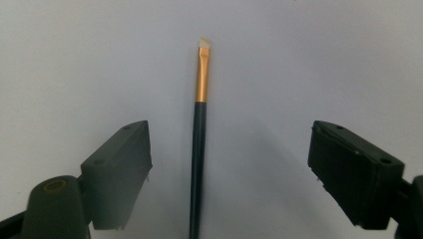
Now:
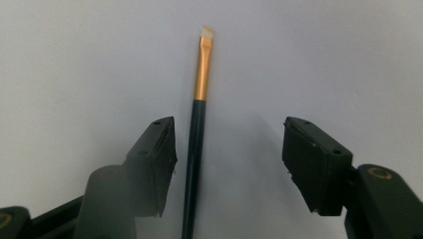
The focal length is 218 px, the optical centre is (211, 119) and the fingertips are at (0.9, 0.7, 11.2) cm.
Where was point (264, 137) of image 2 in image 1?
[269, 144]
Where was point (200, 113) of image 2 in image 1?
[201, 114]
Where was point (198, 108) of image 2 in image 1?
[199, 109]
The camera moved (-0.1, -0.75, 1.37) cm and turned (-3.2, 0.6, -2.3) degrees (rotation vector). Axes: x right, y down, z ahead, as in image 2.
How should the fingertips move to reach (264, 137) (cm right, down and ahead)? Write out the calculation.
Match in image 1: (269, 144)
Lens distortion: small
With the camera's turn undone = (269, 144) rotated by (3.2, -0.6, 2.3) degrees = (265, 134)
Disparity in y = 134 - 137 = -3 px, too small to triangulate
Estimated depth ≈ 12.6 cm
Right of the camera = (x - centre x) × depth / focal length = (264 - 211) × 12.6 / 218 = 3.1 cm
Down from the camera = (y - centre y) × depth / focal length = (137 - 119) × 12.6 / 218 = 1.0 cm
Offset = (right, down, depth) - fingertips = (3.1, 1.0, 12.6) - (0.9, 0.7, 11.2) = (2.2, 0.3, 1.4) cm
Between the fingers? maybe
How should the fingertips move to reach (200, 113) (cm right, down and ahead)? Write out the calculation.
Match in image 1: (201, 114)
Lens distortion: small, but the point shifts too little to triangulate reliably
Estimated depth ≈ 11.9 cm
Right of the camera = (x - centre x) × depth / focal length = (200 - 211) × 11.9 / 218 = -0.6 cm
Down from the camera = (y - centre y) × depth / focal length = (113 - 119) × 11.9 / 218 = -0.3 cm
Offset = (right, down, depth) - fingertips = (-0.6, -0.3, 11.9) - (0.9, 0.7, 11.2) = (-1.5, -1.0, 0.7) cm
Between the fingers? maybe
